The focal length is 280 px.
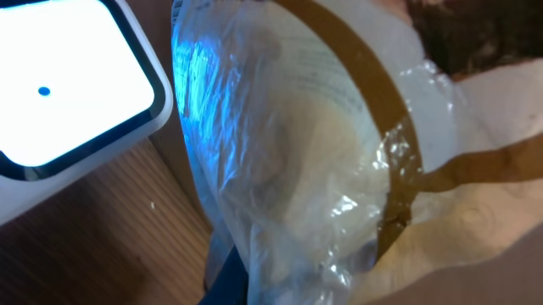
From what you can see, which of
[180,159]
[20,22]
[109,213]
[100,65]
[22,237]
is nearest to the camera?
[20,22]

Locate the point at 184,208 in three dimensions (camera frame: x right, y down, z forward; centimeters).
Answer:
(-8.4, 5.8, 27.5)

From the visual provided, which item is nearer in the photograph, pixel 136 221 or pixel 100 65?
pixel 100 65

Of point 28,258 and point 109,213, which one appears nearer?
point 28,258

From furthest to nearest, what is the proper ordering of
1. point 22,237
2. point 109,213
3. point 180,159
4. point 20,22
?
point 180,159
point 109,213
point 22,237
point 20,22

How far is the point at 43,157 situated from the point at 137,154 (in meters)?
0.120

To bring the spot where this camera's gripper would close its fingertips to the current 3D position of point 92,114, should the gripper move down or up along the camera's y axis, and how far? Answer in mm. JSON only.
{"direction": "up", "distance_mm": 53}

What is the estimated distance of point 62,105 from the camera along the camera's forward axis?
12.4 centimetres

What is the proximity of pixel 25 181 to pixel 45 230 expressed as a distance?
0.077m

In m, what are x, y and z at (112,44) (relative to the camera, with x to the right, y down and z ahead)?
(-0.080, -0.054, 0.139)

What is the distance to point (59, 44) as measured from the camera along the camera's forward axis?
0.124m

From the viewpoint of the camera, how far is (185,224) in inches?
10.66

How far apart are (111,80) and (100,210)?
0.112m

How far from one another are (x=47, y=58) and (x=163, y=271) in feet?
0.620

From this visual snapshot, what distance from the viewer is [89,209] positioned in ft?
0.641

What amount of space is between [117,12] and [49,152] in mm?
77

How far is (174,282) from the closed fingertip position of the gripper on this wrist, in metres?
0.194

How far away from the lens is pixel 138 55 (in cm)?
14.8

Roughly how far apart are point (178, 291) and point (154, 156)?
126 millimetres

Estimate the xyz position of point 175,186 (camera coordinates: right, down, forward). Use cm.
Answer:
(-9.2, 3.5, 26.9)

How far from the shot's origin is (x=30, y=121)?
116 millimetres

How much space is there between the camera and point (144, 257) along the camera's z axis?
226 mm

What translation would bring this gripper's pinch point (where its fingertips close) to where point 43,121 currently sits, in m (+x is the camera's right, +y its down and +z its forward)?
(-0.098, -0.048, 0.024)

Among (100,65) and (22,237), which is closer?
(100,65)

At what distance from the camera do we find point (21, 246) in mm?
159

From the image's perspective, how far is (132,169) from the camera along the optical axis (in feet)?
0.762
